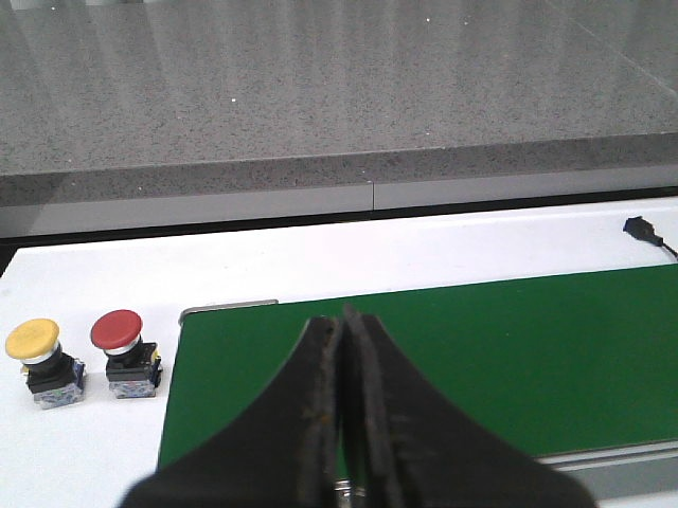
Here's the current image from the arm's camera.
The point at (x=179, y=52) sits 81.4 cm from the camera.
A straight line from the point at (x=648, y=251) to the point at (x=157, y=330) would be 51.6 cm long.
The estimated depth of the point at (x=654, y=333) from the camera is 38.9 cm.
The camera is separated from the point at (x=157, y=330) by 50.3 cm.
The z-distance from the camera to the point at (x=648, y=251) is 56.2 cm.
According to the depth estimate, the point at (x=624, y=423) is 33.5 cm from the camera.
